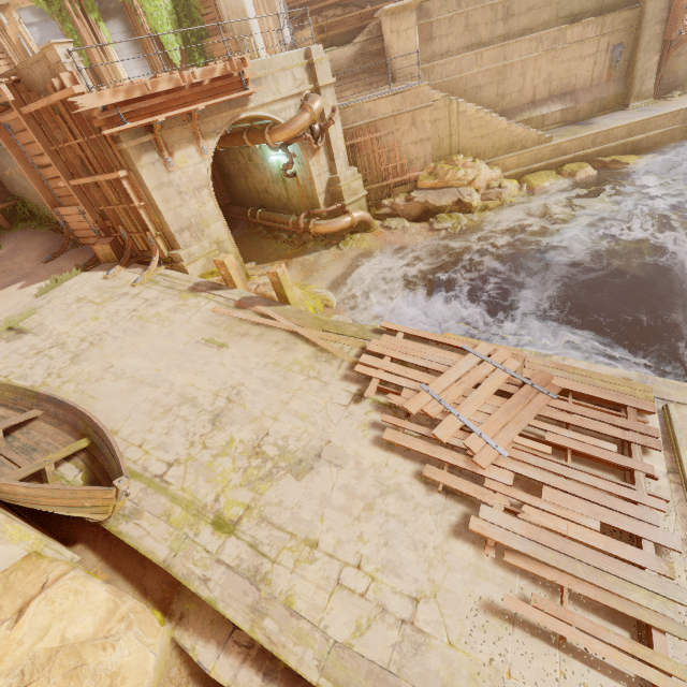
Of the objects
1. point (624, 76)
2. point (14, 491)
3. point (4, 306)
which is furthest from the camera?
point (624, 76)

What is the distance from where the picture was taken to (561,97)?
1641cm

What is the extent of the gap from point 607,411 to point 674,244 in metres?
8.58

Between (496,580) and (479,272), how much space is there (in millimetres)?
10033

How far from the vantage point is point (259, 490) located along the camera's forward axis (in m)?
5.60

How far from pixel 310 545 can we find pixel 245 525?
3.48ft

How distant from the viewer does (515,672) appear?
3900mm

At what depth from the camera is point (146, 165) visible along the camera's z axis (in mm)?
9477

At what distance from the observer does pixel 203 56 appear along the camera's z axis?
59.4 feet

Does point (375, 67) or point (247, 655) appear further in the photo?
point (375, 67)

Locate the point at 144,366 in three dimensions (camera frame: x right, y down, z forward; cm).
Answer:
(-456, 53, 787)

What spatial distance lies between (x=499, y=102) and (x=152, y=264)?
1698cm

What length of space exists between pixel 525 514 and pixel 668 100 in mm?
21963

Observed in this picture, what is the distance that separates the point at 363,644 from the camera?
4172 millimetres

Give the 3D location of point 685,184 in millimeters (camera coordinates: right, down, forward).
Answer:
(14642, -6827, 14711)

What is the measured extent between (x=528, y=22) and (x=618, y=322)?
14.3 meters

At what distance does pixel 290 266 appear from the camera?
14195 millimetres

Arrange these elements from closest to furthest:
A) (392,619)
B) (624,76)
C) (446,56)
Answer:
(392,619)
(446,56)
(624,76)

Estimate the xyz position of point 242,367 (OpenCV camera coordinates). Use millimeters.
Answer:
(-2254, 537, 7633)

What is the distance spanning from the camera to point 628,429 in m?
5.82

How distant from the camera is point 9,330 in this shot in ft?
30.3

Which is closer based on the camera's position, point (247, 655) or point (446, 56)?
point (247, 655)

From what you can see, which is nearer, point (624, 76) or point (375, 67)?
point (375, 67)
